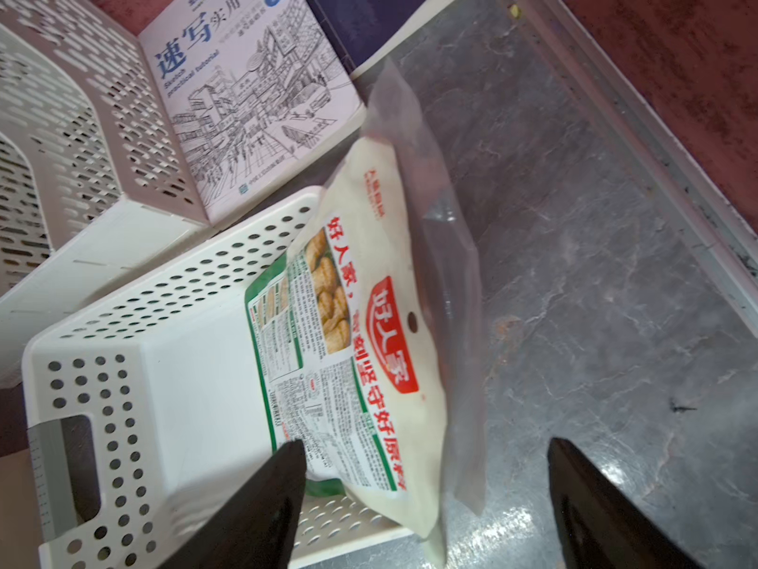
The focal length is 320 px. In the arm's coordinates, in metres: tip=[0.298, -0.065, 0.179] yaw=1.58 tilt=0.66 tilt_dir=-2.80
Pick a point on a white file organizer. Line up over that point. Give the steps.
White file organizer: pixel (148, 364)
Where the gripper would land: (446, 425)
Gap right in the picture ~ -0.335 m
Gap up in the picture ~ 0.003 m
Picture right, in the arm's axes = (cos(yaw), sin(yaw)) = (cos(1.58), sin(1.58)) = (-0.009, 1.000)
Picture up, in the arm's axes = (-sin(yaw), cos(yaw)) = (-1.000, -0.009)
Move = gap right * picture right + gap up * picture up = -0.335 * (-0.009, 1.000) + 0.003 * (-1.000, -0.009) = (0.000, -0.335) m
New position = tip + move = (0.298, -0.065) + (0.000, -0.335) = (0.298, -0.400) m
Distance to move = sqrt(0.000**2 + (-0.335)**2) = 0.335 m
Lined up before moving (within 0.02 m)? 0.335 >= 0.02, so no
